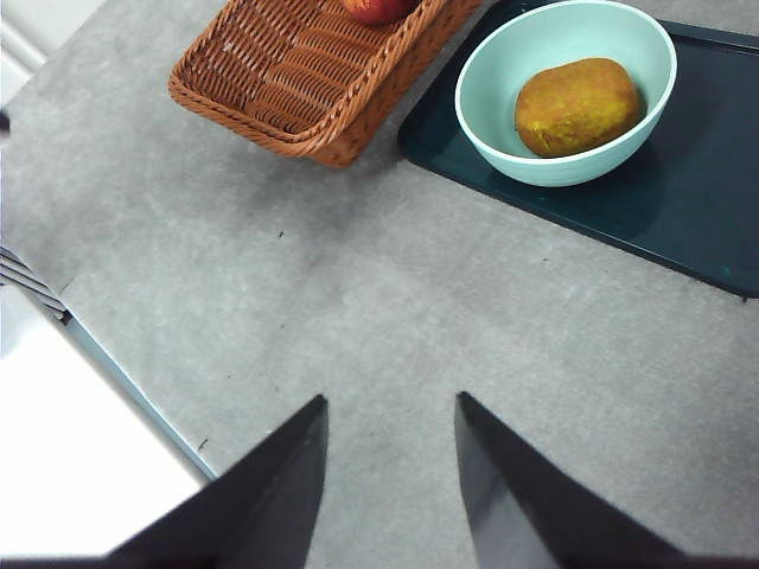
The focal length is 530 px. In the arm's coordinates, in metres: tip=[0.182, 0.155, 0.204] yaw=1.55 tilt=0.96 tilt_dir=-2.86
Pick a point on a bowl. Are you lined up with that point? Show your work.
Bowl: at (499, 132)
Going straight down, the gripper lands at: (527, 515)
Gap right in the image ≈ 0.015 m (measured parallel to the ground, though from here the point appears left of the landing spot)
Gap up in the image ≈ 0.227 m
Image right, in the arm's axes = (cos(yaw), sin(yaw)) = (cos(1.55), sin(1.55)) = (0.021, 1.000)
Image up, in the arm's axes = (-sin(yaw), cos(yaw)) = (-1.000, 0.021)
Move = gap right × image right + gap up × image up = 0.015 × (0.021, 1.000) + 0.227 × (-1.000, 0.021) = (-0.227, 0.020) m
Target = tip + move = (0.182, 0.155) + (-0.227, 0.020) = (-0.045, 0.175) m
Distance to move = √((-0.227)² + 0.020²) = 0.228 m
Lined up (within 0.02 m)? 0.228 ≥ 0.02, so no
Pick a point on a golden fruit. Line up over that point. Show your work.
Golden fruit: at (576, 106)
Going straight down, the gripper lands at: (527, 515)
Gap right in the image ≈ 0.063 m
Gap up in the image ≈ 0.206 m
Image right, in the arm's axes = (cos(yaw), sin(yaw)) = (cos(1.55), sin(1.55)) = (0.021, 1.000)
Image up, in the arm's axes = (-sin(yaw), cos(yaw)) = (-1.000, 0.021)
Move = gap right × image right + gap up × image up = 0.063 × (0.021, 1.000) + 0.206 × (-1.000, 0.021) = (-0.205, 0.067) m
Target = tip + move = (0.182, 0.155) + (-0.205, 0.067) = (-0.023, 0.222) m
Distance to move = √((-0.205)² + 0.067²) = 0.216 m
Lined up before moving (within 0.02 m)? 0.216 ≥ 0.02, so no
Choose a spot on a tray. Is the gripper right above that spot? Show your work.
Tray: at (664, 202)
Going straight down, the gripper lands at: (527, 515)
Gap right in the image ≈ 0.100 m
Gap up in the image ≈ 0.164 m
Image right, in the arm's axes = (cos(yaw), sin(yaw)) = (cos(1.55), sin(1.55)) = (0.021, 1.000)
Image up, in the arm's axes = (-sin(yaw), cos(yaw)) = (-1.000, 0.021)
Move = gap right × image right + gap up × image up = 0.100 × (0.021, 1.000) + 0.164 × (-1.000, 0.021) = (-0.162, 0.103) m
Target = tip + move = (0.182, 0.155) + (-0.162, 0.103) = (0.020, 0.258) m
Distance to move = √((-0.162)² + 0.103²) = 0.192 m
Lined up (within 0.02 m)? 0.192 ≥ 0.02, so no
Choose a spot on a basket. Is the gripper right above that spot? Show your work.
Basket: at (297, 83)
Going straight down, the gripper lands at: (527, 515)
Gap right in the image ≈ -0.148 m
Gap up in the image ≈ 0.345 m
Image right, in the arm's axes = (cos(yaw), sin(yaw)) = (cos(1.55), sin(1.55)) = (0.021, 1.000)
Image up, in the arm's axes = (-sin(yaw), cos(yaw)) = (-1.000, 0.021)
Move = gap right × image right + gap up × image up = -0.148 × (0.021, 1.000) + 0.345 × (-1.000, 0.021) = (-0.348, -0.141) m
Target = tip + move = (0.182, 0.155) + (-0.348, -0.141) = (-0.166, 0.014) m
Distance to move = √((-0.348)² + (-0.141)²) = 0.375 m
Lined up (within 0.02 m)? 0.375 ≥ 0.02, so no
